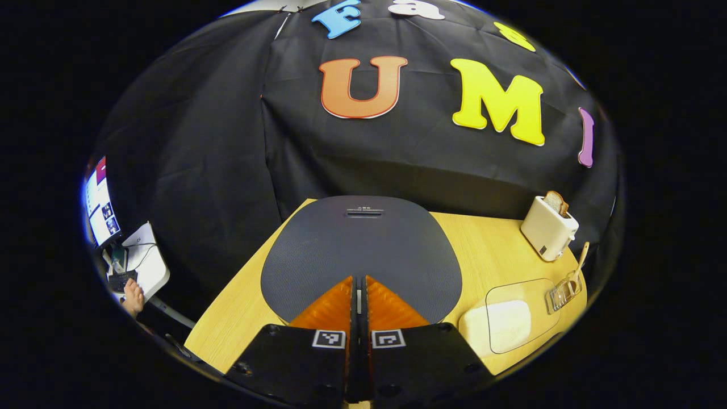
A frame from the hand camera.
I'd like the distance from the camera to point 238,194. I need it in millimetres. Estimated at 620 mm.
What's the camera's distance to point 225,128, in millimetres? 478 mm or so.
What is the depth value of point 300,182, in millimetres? Around 721 mm.
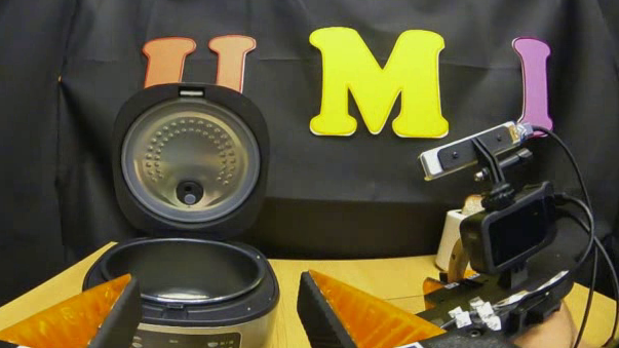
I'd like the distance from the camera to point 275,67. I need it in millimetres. Estimated at 748 mm.
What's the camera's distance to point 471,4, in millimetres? 674 mm or so.
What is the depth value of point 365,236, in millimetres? Around 792 mm.
